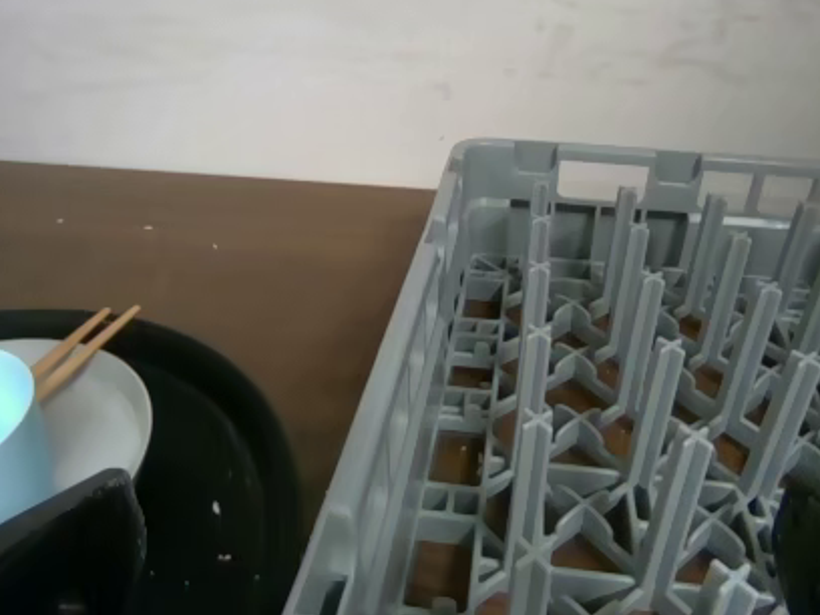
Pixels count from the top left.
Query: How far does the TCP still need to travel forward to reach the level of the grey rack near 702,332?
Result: 10 inches.
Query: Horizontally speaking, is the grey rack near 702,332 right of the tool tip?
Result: Yes.
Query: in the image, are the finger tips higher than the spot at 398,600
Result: Yes.
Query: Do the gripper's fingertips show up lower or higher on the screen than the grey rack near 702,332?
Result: Lower.
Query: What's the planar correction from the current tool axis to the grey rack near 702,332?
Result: 6 inches to the right; 5 inches down.
